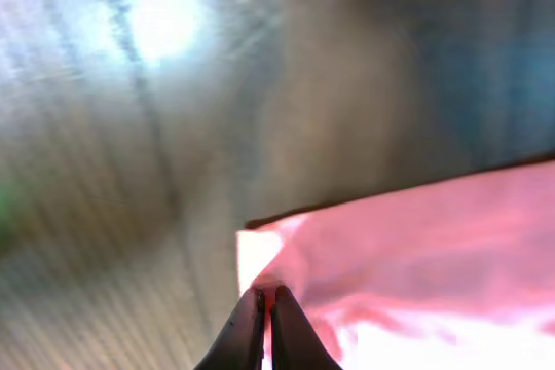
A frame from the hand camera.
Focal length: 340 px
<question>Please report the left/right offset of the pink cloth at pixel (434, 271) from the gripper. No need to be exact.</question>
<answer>Roughly 2in to the right.</answer>
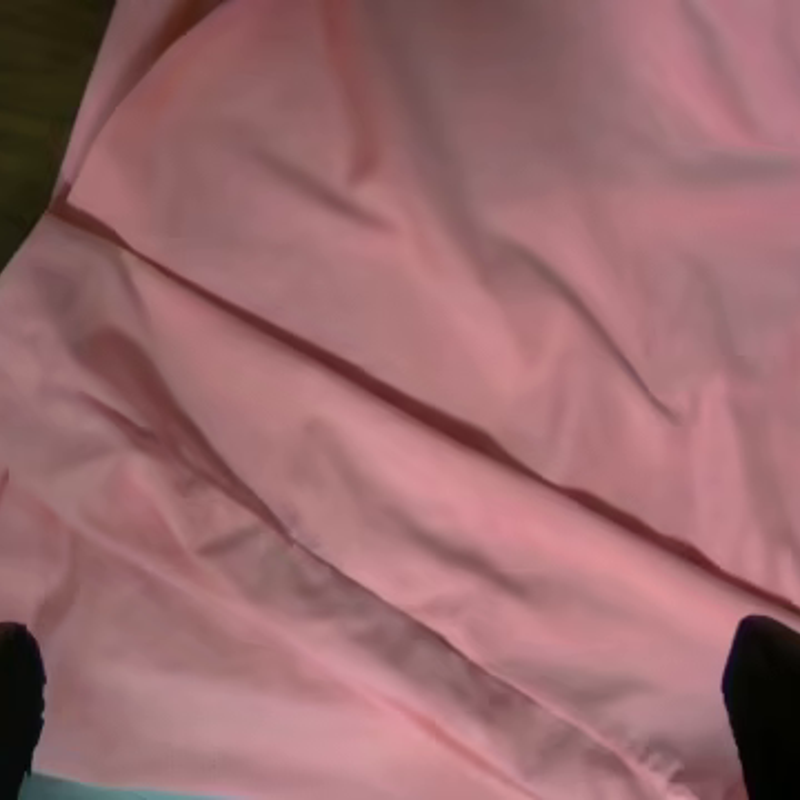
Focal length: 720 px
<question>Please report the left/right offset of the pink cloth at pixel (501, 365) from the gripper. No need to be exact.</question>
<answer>Roughly 2in to the right.</answer>
